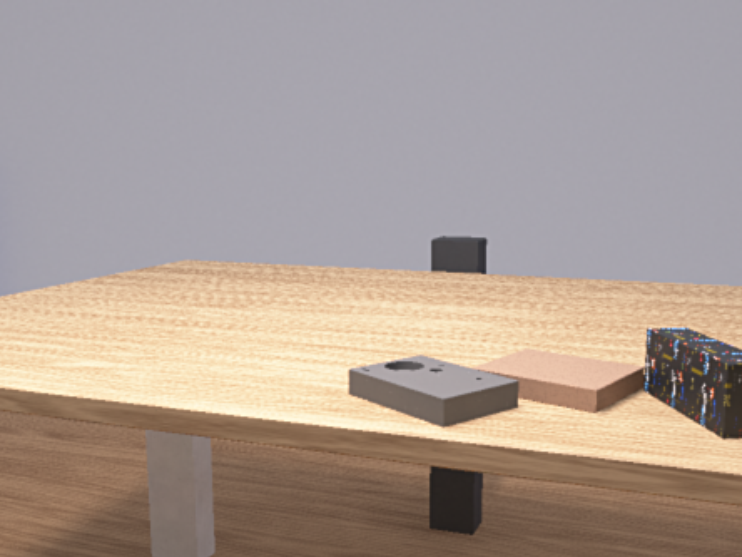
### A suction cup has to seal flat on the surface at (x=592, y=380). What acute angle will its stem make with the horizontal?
89 deg

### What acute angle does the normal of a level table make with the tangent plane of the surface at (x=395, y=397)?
0 deg

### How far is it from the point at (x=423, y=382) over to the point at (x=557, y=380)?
144 mm

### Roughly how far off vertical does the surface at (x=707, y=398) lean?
0 deg

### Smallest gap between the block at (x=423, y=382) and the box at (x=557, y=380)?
13 mm

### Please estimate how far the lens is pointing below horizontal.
8 deg

